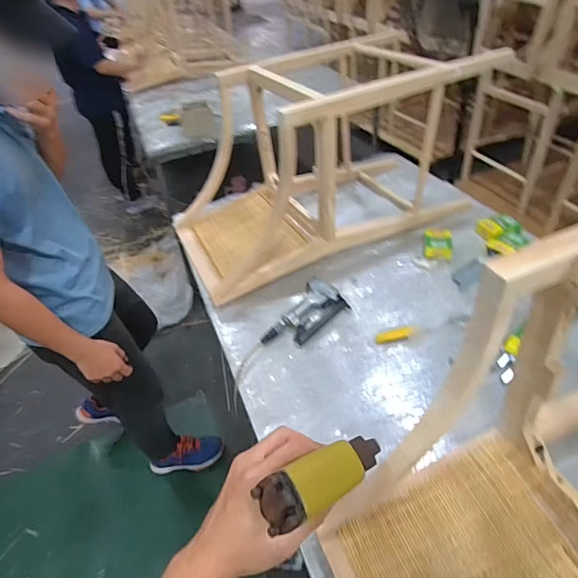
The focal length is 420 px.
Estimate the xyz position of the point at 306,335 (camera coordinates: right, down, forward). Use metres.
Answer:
(0.044, 0.118, 1.076)

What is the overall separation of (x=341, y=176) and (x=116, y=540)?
159.0cm

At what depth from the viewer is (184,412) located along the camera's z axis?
189.6cm

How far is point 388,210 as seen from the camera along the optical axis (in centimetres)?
143.0

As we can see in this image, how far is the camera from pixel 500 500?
67.0cm

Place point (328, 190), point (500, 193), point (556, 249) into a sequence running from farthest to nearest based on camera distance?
1. point (500, 193)
2. point (328, 190)
3. point (556, 249)

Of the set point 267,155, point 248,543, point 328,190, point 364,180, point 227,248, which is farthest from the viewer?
point 364,180

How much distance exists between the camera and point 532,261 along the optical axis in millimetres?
494

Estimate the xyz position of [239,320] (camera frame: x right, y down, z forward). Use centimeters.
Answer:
(-13.5, 8.5, 113.9)

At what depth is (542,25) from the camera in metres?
1.996

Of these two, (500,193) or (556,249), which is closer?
(556,249)

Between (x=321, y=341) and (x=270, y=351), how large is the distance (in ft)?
0.431

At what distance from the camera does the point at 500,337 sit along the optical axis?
54.1cm

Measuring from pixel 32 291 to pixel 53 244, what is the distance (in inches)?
4.55

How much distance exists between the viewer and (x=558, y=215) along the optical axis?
2232 mm

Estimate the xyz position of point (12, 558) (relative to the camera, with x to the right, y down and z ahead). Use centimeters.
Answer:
(-95.6, 93.2, 146.0)

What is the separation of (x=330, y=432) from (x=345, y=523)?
0.209 m

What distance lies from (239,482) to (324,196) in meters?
0.896

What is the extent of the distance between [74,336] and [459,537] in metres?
0.867

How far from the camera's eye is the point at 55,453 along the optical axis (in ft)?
5.578

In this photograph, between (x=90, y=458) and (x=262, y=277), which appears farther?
(x=90, y=458)

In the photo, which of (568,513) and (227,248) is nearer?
(568,513)

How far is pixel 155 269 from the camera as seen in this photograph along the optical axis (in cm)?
239.9
